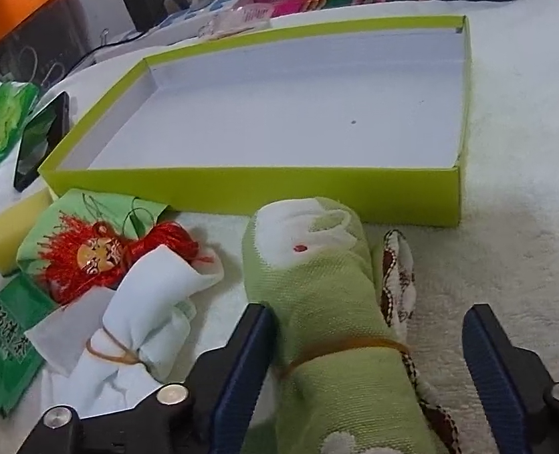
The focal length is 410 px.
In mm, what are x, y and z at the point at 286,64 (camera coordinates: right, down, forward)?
(2, -121, 292)

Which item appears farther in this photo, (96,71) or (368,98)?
(96,71)

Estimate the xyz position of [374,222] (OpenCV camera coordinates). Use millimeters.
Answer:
(40, -2, 172)

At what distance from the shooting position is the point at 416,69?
244 mm

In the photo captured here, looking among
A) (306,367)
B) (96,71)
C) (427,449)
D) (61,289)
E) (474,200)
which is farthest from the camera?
(96,71)

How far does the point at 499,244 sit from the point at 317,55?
194 mm

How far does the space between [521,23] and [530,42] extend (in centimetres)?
3.8

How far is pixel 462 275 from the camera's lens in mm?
145

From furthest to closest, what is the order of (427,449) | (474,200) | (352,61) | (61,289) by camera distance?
(352,61) > (61,289) > (474,200) > (427,449)

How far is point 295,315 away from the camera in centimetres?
10.6

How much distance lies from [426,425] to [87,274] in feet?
0.584

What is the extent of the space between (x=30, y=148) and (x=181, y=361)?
34.8cm

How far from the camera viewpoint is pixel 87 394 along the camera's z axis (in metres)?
0.138

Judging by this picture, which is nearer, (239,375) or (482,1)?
(239,375)

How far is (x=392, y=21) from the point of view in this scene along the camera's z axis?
0.781 ft

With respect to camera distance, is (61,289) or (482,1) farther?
(482,1)

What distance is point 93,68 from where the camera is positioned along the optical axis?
1.646 ft

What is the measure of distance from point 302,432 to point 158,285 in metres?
0.083

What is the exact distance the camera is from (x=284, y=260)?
114 millimetres

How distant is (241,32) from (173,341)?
1.140 ft

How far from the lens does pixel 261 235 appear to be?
122mm

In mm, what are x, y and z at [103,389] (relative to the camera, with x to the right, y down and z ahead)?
(-69, 61, 138)

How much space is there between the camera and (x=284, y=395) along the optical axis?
10.0cm
